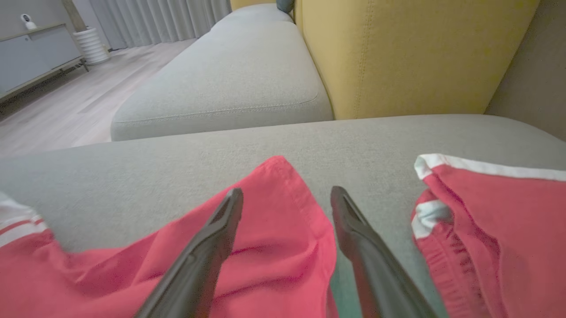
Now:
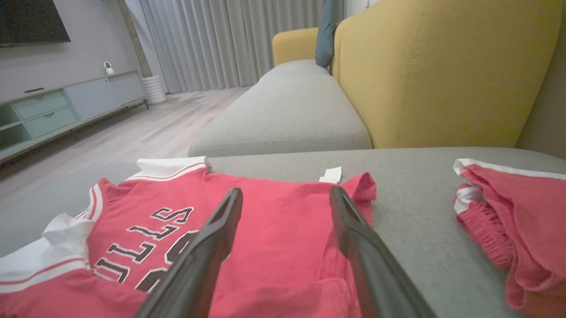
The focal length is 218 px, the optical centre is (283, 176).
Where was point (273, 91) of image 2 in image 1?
[221, 44]
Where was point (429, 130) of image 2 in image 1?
[393, 94]
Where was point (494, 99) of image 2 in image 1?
[470, 53]
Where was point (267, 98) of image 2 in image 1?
[211, 53]
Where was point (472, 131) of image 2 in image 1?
[441, 94]
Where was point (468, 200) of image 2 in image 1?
[432, 223]
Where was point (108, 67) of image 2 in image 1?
[27, 21]
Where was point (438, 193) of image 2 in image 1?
[395, 193]
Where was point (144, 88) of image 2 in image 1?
[79, 45]
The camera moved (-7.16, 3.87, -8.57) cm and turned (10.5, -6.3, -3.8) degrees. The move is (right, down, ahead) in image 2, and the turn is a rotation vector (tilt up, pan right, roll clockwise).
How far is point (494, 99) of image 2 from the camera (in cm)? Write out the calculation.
In image 1: (470, 53)
Lens distortion: too large to triangulate
Estimated depth ≈ 43.6 cm
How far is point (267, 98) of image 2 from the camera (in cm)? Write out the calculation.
In image 1: (211, 53)
Lens distortion: small
Without the rotation = (211, 53) rotated by (-10.5, 6.3, 3.8) degrees = (247, 100)
Shift in x = 247 - 267 = -20 px
Pixels from centre = 247 - 283 = -36 px
Depth = (focal length * move right - pixels from centre * move ahead) / shift = (218 * (-7.16) - (-36) * (-8.57)) / (-20) = (-1560.88 - 308.52) / (-20) = -1869.4 / (-20) = 93.5 cm
